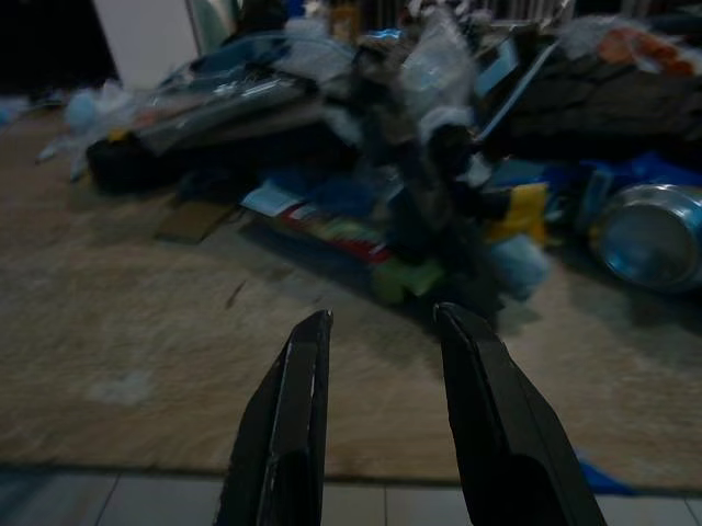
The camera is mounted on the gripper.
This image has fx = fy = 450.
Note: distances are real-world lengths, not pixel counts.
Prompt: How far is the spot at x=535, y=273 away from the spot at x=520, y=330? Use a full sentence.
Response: Going straight from the spot at x=535, y=273 to the spot at x=520, y=330 covers 0.036 m.

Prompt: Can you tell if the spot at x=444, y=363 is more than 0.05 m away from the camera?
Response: Yep

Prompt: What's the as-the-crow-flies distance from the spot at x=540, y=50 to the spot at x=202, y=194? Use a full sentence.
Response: The estimated distance from the spot at x=202, y=194 to the spot at x=540, y=50 is 0.286 m.

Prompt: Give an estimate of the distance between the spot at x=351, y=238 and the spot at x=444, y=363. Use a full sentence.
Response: A string stretched from the spot at x=351, y=238 to the spot at x=444, y=363 would measure 0.166 m.

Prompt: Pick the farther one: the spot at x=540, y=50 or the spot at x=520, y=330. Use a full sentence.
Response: For the spot at x=540, y=50 versus the spot at x=520, y=330, the deeper object is the spot at x=540, y=50.

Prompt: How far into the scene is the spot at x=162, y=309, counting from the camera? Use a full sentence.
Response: The camera sees the spot at x=162, y=309 at a depth of 0.254 m.

